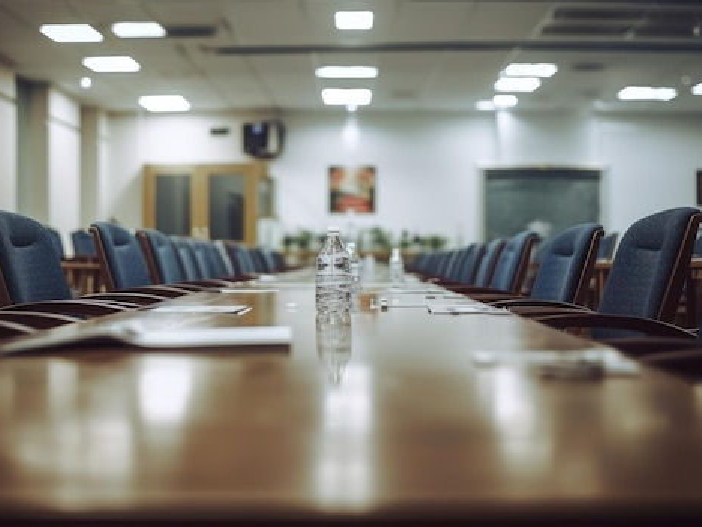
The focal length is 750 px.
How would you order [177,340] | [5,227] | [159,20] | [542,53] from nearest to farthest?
[177,340] < [5,227] < [159,20] < [542,53]

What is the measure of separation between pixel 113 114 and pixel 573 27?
7.03 m

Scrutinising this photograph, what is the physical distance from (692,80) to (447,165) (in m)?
3.52

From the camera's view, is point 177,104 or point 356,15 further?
point 177,104

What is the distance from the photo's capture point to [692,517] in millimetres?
407

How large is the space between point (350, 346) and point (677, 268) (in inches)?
44.6

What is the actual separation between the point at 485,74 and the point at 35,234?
7.65 metres

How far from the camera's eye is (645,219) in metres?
2.14

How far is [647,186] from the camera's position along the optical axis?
1170 cm

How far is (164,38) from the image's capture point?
24.4ft

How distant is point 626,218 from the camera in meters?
11.6

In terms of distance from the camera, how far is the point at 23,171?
31.2 ft

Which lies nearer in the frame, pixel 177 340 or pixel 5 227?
pixel 177 340

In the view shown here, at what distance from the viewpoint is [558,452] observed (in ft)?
1.65

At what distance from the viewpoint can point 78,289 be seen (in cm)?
765

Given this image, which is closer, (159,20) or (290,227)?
(159,20)

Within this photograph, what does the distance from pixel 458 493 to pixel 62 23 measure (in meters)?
7.56

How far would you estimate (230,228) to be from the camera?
11.1m

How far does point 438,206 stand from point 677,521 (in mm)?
11404

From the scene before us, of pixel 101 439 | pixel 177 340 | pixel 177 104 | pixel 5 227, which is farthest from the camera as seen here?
pixel 177 104

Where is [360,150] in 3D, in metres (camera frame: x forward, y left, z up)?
(11.74, -0.15, 1.75)

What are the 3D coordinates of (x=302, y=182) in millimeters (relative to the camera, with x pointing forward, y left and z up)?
(11717, 764, 1265)

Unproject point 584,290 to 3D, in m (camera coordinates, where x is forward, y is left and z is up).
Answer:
(2.64, -0.80, -0.09)
